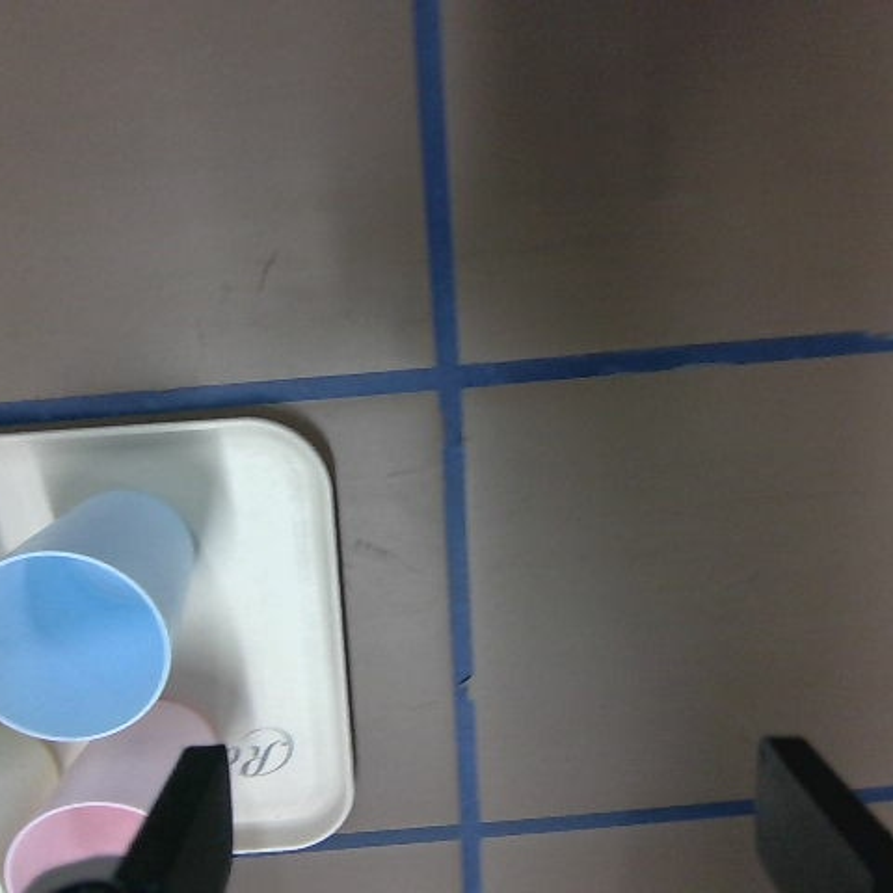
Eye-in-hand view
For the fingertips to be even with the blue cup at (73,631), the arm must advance 0.197m.
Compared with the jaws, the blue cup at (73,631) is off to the left.
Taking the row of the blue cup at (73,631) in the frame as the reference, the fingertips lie below it.
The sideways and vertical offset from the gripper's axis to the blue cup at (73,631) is 0.158m to the left and 0.040m down.
